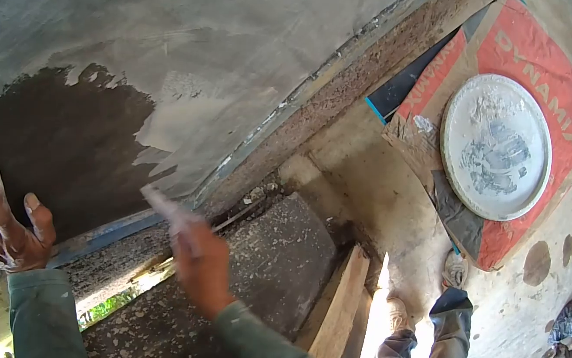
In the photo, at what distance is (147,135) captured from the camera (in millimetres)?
264

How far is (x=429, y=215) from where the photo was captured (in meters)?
0.88

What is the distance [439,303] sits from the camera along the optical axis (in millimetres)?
773

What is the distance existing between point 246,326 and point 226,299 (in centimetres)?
4.8

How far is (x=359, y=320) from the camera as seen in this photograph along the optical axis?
792 millimetres

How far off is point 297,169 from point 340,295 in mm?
509

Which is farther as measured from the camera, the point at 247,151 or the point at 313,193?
the point at 313,193

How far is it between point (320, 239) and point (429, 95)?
2.077ft

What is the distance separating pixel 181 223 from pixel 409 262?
0.88 m

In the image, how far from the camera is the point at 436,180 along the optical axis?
20.04 inches

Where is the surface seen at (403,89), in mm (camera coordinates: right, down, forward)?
(254, -192, 511)

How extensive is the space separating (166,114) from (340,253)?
82.5 centimetres

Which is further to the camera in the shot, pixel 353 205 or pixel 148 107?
pixel 353 205

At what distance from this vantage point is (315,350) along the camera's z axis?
464 mm

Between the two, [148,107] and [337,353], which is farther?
[337,353]

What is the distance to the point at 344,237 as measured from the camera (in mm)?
987

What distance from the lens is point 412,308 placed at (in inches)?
36.31

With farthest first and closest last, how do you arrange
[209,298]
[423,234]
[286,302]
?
[423,234]
[286,302]
[209,298]

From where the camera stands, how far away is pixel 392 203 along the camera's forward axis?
2.995 feet

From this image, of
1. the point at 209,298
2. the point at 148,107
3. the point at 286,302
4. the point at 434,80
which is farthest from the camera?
the point at 286,302

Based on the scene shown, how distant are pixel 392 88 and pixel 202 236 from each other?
47.0 centimetres

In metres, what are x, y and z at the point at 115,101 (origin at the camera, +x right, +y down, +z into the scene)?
(-0.138, -0.070, 0.186)

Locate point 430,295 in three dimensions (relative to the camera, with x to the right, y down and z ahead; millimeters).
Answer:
(599, 430, 891)
